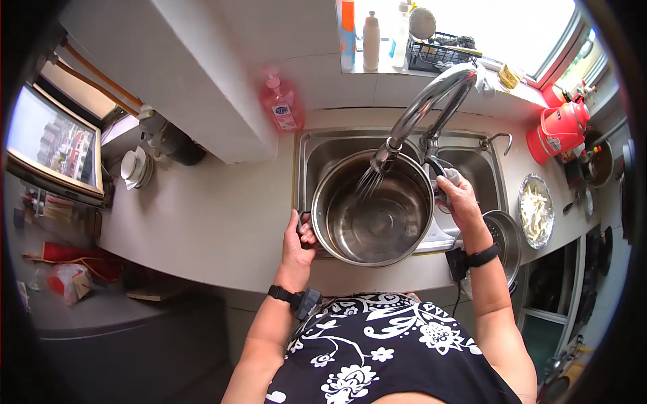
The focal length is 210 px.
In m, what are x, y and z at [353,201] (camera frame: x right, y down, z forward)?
(0.090, 0.023, 0.591)

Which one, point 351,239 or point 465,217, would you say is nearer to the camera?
point 465,217

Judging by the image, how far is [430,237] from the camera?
55.7 cm

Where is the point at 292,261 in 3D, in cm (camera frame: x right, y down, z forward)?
(-5.9, 13.7, 40.4)

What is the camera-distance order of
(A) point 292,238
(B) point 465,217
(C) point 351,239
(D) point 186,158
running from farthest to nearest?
(D) point 186,158, (C) point 351,239, (A) point 292,238, (B) point 465,217

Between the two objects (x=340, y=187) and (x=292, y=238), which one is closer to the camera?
(x=292, y=238)

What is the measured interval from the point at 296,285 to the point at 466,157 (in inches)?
31.41

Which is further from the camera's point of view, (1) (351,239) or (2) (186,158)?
(2) (186,158)

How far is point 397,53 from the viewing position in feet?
1.48

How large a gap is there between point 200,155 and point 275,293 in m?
0.54

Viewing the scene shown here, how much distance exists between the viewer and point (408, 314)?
270 mm

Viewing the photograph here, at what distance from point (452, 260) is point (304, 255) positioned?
30.8 cm

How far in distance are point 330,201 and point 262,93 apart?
0.35 meters

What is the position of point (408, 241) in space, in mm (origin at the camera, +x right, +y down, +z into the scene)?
(221, 122, 491)

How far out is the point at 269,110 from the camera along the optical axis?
0.54 metres

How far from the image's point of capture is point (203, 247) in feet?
2.07

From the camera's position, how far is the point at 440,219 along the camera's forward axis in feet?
1.83

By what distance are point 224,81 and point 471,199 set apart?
52.7cm

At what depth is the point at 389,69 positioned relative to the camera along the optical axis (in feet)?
1.64

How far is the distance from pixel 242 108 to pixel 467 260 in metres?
0.57

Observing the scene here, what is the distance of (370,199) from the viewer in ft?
1.91

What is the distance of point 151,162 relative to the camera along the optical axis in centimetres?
69.1

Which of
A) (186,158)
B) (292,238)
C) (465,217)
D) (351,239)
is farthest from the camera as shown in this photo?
(186,158)
